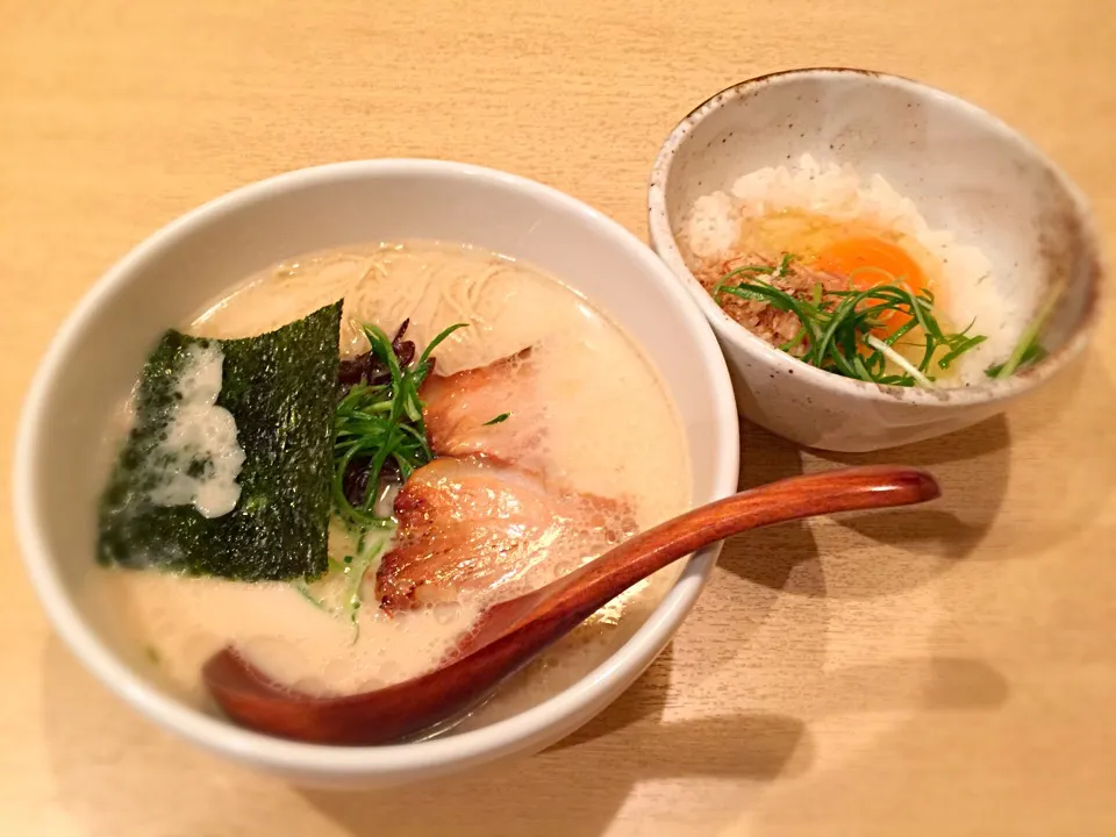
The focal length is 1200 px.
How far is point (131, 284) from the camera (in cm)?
35.8
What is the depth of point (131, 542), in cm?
34.4
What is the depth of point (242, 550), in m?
0.347
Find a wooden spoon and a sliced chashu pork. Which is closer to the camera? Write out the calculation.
Wooden spoon: at (539, 617), depth ≈ 31.0 cm
Sliced chashu pork: at (489, 533), depth ≈ 35.8 cm
Depths: 31.0 < 35.8
Answer: wooden spoon
